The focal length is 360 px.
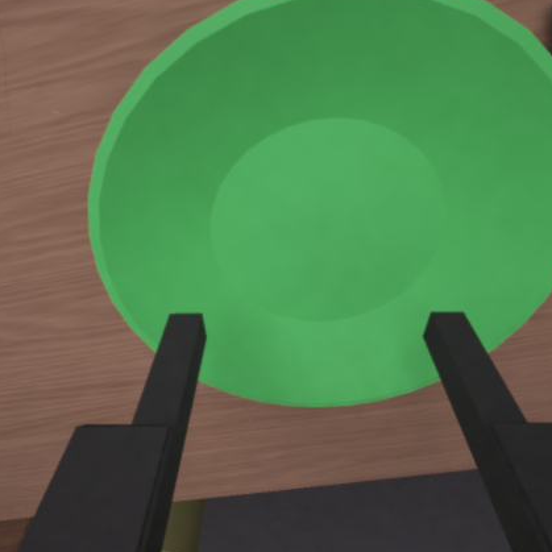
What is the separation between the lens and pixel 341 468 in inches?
9.82

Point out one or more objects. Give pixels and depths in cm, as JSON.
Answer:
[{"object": "plate", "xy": [340, 185], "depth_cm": 11.9}]

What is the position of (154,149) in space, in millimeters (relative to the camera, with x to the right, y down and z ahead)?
(-34, -36, 99)

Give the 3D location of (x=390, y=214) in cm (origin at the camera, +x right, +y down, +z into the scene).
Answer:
(4.1, -2.3, 12.6)

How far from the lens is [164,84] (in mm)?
84

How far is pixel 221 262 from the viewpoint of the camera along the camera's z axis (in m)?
0.140

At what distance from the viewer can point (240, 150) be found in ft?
0.365

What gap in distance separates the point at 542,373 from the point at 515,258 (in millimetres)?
103

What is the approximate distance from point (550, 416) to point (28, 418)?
30.2cm

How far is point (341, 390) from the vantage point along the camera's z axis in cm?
16.2

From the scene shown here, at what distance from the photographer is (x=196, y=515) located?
325 millimetres

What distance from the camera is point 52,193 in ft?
0.412

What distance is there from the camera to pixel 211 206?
4.88 inches
